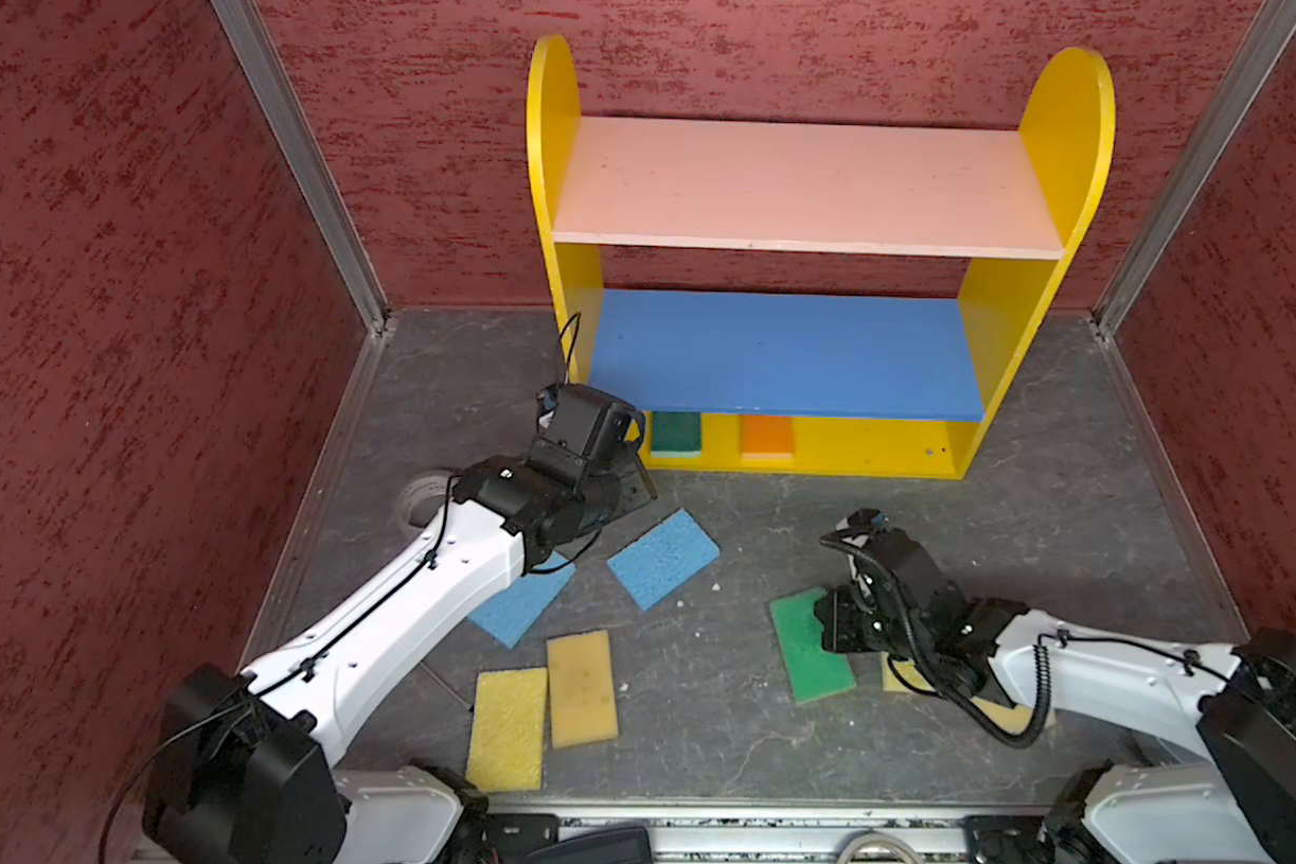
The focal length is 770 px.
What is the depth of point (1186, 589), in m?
0.950
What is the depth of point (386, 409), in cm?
112.6
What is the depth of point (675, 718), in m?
0.840
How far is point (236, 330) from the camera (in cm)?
91.6
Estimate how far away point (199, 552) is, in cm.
84.8
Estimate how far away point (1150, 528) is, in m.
1.007
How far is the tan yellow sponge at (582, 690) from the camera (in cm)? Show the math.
Real size ≈ 11.6 cm
Opposite edges: (578, 634), (586, 745)
Apparent size = sqrt((586 - 578)^2 + (745 - 634)^2) = 111 px
Depth = focal length * real size / apparent size = 770 * 11.6 / 111 = 80.5 cm
